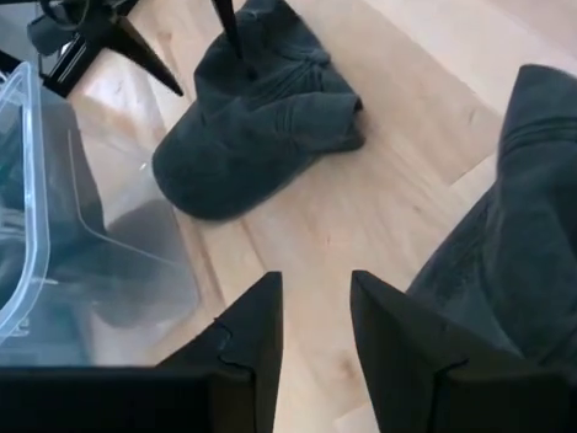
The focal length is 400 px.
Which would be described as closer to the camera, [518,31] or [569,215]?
[569,215]

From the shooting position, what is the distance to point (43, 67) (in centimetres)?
69.1

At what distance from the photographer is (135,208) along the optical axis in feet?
1.470

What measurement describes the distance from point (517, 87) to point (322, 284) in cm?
16.5

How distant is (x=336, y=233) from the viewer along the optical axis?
287 millimetres

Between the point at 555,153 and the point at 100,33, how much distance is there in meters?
0.288

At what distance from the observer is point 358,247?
10.74 inches

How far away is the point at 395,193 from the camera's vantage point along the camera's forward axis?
268 millimetres

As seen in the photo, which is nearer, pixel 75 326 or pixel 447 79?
pixel 447 79

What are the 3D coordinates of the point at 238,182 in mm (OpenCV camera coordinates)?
(-42, -28, 330)

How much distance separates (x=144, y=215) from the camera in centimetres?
43.1

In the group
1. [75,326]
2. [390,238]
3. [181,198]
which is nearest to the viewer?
[390,238]

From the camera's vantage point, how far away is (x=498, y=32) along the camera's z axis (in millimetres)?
258

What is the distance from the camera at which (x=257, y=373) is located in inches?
2.52

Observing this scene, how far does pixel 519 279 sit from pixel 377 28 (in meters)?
0.235

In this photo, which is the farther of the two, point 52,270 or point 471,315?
point 52,270

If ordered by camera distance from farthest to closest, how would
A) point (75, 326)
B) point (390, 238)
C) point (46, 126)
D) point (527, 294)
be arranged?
point (75, 326)
point (46, 126)
point (390, 238)
point (527, 294)

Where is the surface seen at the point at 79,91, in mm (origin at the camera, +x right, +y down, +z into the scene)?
(-350, -209, 651)

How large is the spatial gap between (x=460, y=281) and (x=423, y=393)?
14.5 cm

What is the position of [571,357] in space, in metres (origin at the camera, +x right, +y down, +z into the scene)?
(0.103, 0.051, 0.147)

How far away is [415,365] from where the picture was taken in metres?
0.065

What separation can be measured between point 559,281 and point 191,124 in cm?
29.1

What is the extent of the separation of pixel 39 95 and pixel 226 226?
189 mm
